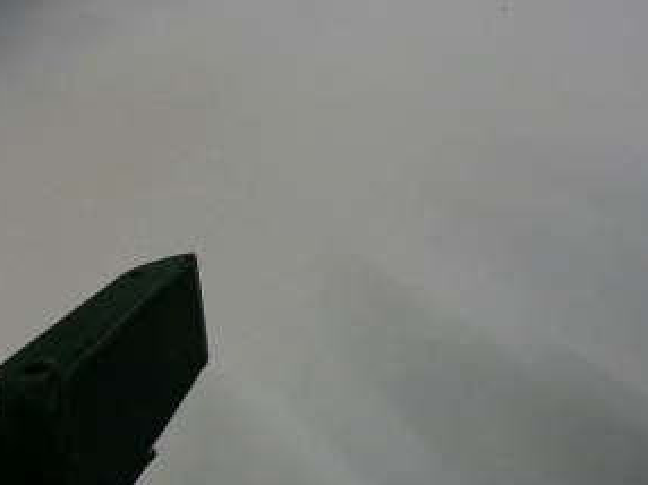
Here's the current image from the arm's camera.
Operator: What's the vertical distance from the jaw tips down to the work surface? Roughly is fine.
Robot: About 0.03 m.
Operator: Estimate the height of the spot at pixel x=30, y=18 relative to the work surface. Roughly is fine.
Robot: About 0.00 m.
